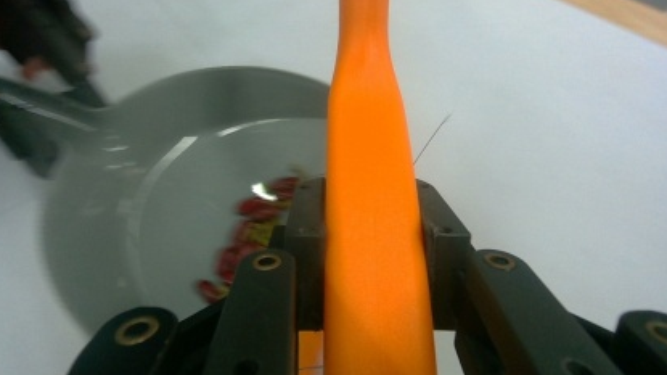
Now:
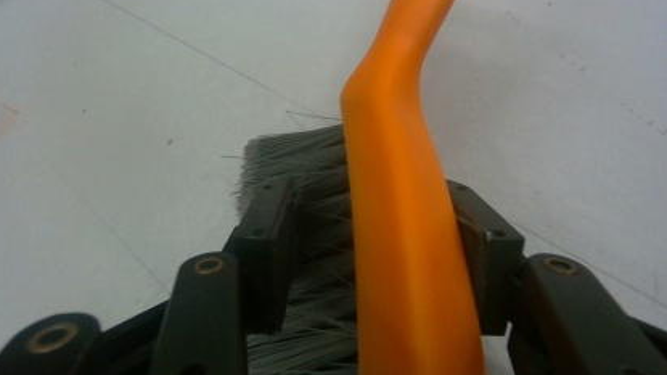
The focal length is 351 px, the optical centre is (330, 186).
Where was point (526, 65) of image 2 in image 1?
out of view
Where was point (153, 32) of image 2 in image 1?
hidden
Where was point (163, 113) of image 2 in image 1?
out of view
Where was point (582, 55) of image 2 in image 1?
out of view
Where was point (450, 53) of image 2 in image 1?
out of view
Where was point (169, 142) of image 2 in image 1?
out of view
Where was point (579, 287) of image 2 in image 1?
on the gripper
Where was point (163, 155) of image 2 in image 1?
out of view
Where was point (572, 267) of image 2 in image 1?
on the gripper
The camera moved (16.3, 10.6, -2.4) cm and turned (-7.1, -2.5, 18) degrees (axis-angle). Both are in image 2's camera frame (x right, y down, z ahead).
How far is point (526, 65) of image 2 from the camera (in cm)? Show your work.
Same point in image 1: out of view, so can't triangulate
Depth ≈ 14.2 cm
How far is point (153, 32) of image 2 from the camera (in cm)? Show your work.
Same point in image 1: hidden, so can't triangulate
Depth ≈ 20.2 cm
